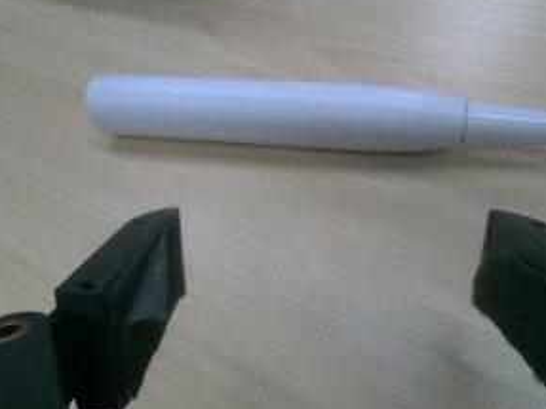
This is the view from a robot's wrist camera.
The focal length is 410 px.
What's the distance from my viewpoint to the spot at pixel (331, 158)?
From where the picture was taken, the spot at pixel (331, 158) is about 16.5 cm away.
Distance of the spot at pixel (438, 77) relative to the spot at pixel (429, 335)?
The estimated distance from the spot at pixel (438, 77) to the spot at pixel (429, 335) is 11.3 cm.
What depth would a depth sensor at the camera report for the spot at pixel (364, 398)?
The estimated depth of the spot at pixel (364, 398) from the camera is 11.8 cm.
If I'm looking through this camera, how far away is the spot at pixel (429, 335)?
The z-distance from the camera to the spot at pixel (429, 335) is 12.3 cm.
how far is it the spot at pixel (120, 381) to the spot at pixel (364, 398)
The real-world distance between the spot at pixel (120, 381) and the spot at pixel (364, 398) is approximately 7.7 cm.
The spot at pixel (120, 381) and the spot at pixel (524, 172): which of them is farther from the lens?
Depth comparison of the spot at pixel (120, 381) and the spot at pixel (524, 172): the farther is the spot at pixel (524, 172).
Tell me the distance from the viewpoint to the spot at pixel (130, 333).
The distance from the camera to the spot at pixel (130, 333) comes out to 7.0 cm.
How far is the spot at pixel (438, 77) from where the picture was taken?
The distance between the lens and the spot at pixel (438, 77) is 17.8 cm.
